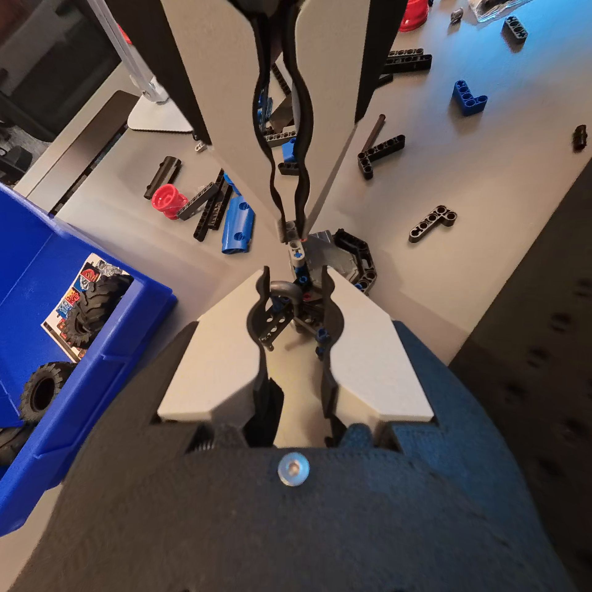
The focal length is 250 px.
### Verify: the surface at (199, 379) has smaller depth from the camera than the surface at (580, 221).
yep

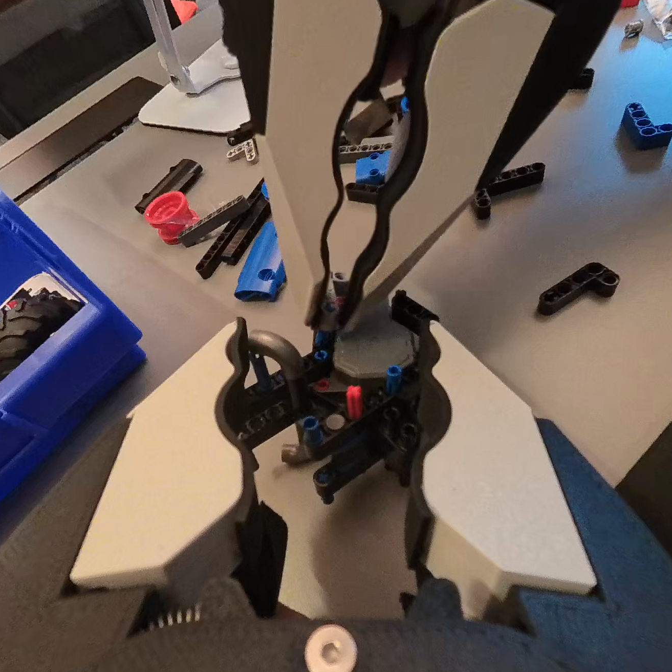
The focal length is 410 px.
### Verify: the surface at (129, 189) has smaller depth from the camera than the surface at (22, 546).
nope

